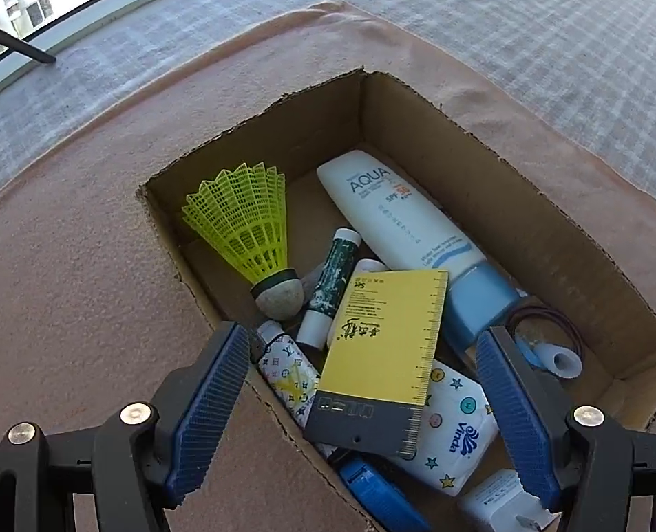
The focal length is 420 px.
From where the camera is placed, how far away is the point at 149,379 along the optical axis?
226 mm

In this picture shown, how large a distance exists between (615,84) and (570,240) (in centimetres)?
31.1

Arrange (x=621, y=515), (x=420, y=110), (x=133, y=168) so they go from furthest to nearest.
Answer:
(x=133, y=168)
(x=420, y=110)
(x=621, y=515)

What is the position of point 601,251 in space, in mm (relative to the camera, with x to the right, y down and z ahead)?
(142, -4, 189)

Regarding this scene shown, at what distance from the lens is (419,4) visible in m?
0.419

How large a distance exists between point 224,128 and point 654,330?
0.324 m

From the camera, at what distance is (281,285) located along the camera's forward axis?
8.55 inches

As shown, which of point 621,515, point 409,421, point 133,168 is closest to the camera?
point 621,515

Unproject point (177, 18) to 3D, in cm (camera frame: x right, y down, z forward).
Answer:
(-18.1, -27.8, 40.5)

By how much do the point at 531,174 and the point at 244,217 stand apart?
8.61 inches

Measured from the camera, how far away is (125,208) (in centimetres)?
27.9

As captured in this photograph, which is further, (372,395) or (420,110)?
(420,110)

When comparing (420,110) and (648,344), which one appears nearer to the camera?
(648,344)

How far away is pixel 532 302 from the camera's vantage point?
0.237m

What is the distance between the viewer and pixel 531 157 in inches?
11.88

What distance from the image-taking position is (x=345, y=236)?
241 millimetres

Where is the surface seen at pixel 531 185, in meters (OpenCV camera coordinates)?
(0.110, -0.042, 0.208)

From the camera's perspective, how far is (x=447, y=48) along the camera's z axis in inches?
14.73

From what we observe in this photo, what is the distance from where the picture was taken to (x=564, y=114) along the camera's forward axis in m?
0.334

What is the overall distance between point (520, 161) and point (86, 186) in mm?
342

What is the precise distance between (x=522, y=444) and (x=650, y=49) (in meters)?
0.641

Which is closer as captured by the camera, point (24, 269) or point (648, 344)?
point (648, 344)

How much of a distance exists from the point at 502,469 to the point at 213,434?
0.171 meters
